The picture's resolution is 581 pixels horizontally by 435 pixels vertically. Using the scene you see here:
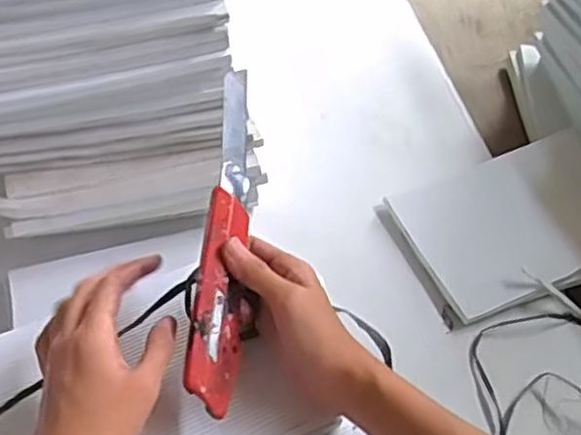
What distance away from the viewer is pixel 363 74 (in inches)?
41.16

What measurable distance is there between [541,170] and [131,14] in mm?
520

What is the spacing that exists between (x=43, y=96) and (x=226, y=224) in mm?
348

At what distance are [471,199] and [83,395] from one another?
1.964 ft

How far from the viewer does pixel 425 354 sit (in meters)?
0.736

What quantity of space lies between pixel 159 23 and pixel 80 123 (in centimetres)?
12.9

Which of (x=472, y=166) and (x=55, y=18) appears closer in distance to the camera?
(x=55, y=18)

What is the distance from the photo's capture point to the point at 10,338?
1.576ft

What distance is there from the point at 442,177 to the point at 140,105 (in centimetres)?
39.1

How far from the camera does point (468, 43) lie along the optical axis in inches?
49.35

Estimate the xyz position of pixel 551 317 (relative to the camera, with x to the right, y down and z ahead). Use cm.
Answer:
(29.1, 11.2, 73.9)

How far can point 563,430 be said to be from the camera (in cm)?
66.1

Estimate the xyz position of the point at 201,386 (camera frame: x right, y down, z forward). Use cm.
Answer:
(-4.9, 9.6, 38.6)

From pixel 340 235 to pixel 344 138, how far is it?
18.1cm

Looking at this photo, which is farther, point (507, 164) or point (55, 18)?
point (507, 164)

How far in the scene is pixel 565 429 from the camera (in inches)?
26.03

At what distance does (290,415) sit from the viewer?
410 mm

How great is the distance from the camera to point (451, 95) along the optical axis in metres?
1.013

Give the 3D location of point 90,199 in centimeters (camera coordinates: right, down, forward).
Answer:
(-20.6, -1.7, 73.7)

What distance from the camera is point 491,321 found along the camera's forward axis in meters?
0.741
